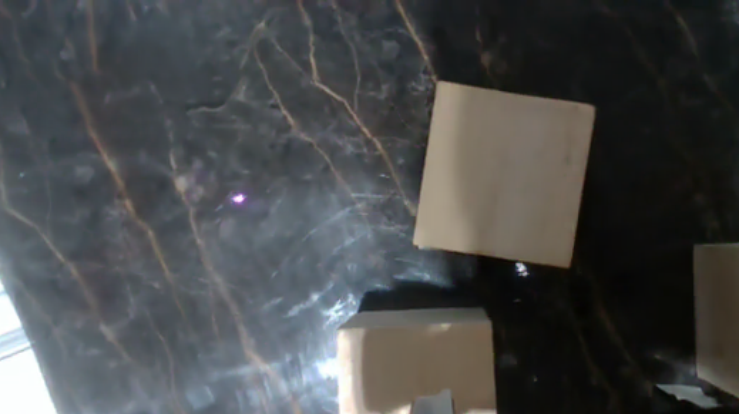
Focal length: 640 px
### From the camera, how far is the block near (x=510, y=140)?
23.4 centimeters

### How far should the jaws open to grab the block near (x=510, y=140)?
5.8 centimeters

